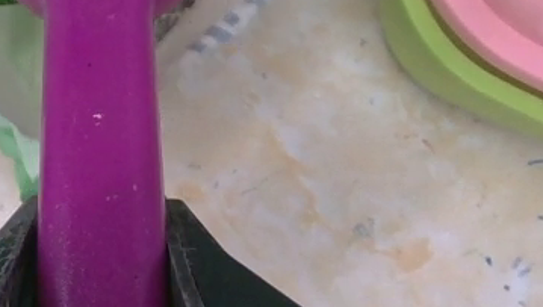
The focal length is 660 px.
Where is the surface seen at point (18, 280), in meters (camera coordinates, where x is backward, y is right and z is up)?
(-0.097, -0.039, -0.020)

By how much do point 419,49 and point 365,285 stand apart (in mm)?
117

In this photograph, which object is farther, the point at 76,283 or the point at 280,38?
the point at 280,38

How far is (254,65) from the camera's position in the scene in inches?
13.22

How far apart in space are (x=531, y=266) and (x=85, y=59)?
29.2cm

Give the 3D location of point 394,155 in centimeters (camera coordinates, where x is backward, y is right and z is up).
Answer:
(-34.6, 5.8, 0.0)

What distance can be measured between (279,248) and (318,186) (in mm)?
36

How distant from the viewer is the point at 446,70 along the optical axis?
0.897 feet

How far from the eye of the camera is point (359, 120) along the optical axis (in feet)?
1.130

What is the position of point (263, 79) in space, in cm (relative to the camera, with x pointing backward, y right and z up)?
(-33.6, -0.5, 3.7)

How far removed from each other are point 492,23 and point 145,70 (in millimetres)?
176

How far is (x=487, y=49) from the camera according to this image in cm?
26.0

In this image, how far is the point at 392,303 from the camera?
335 millimetres

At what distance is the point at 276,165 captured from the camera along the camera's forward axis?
1.086 feet

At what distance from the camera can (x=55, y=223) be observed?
0.107m

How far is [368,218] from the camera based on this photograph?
1.109ft

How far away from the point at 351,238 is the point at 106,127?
235mm

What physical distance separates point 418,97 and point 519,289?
104 millimetres

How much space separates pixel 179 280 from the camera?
9.8 centimetres
